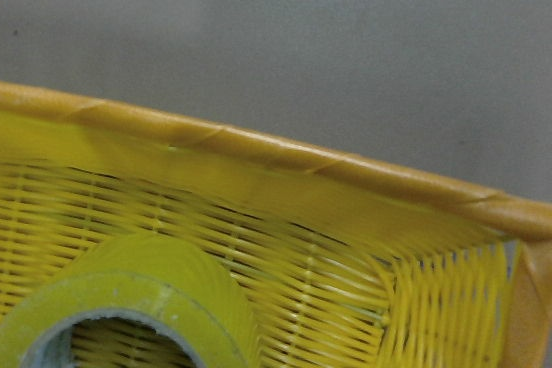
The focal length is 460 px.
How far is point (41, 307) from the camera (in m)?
0.173
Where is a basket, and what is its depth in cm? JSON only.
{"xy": [366, 262], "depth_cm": 21.3}
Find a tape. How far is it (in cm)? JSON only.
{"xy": [155, 280], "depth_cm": 17.2}
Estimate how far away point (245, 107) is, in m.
0.230
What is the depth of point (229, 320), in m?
0.178
